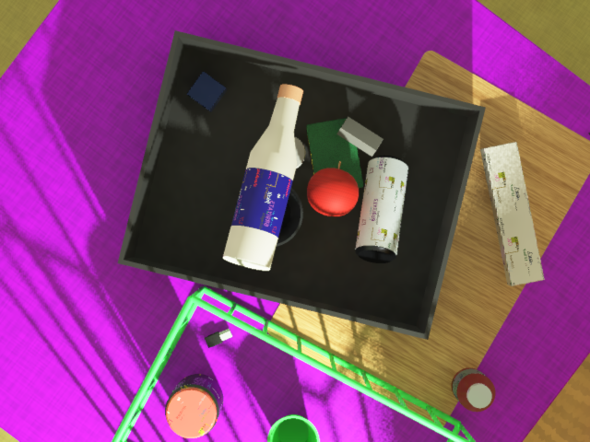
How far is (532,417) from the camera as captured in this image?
1.859 metres

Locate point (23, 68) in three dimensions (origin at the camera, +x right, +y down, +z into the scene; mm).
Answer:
(-363, -204, 1855)

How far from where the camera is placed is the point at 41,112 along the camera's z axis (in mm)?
1855

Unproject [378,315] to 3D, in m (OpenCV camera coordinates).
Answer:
(0.111, 0.126, 1.853)

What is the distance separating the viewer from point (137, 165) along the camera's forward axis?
1.856 meters

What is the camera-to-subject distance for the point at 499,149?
1818mm

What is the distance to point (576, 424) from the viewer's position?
242.8cm

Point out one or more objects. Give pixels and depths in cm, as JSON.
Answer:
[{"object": "can", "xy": [382, 209], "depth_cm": 177.5}, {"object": "bottle", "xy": [265, 187], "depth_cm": 170.2}]

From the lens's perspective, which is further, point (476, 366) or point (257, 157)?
point (476, 366)

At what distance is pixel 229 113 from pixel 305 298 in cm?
26.7

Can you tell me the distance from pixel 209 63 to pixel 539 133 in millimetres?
450

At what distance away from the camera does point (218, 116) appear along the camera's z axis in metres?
1.851

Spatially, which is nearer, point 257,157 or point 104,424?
point 257,157

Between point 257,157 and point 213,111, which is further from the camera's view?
point 213,111

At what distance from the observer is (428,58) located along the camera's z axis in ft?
6.081

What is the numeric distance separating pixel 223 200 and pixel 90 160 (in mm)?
186

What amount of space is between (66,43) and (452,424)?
2.380 feet

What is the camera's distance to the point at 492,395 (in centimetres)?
177.5
